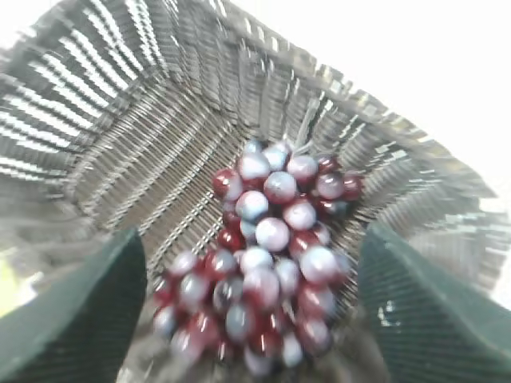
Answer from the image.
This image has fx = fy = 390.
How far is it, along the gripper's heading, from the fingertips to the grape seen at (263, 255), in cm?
8.4 cm.
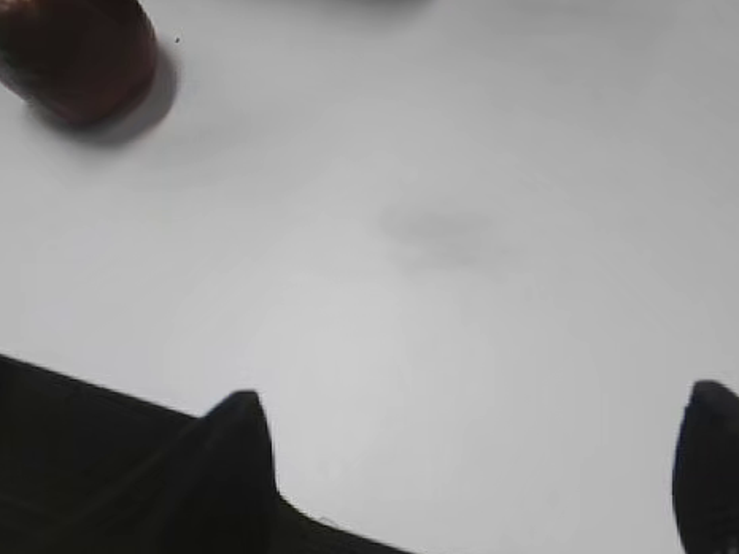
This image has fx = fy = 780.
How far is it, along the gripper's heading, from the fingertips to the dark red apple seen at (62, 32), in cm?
26.4 cm.
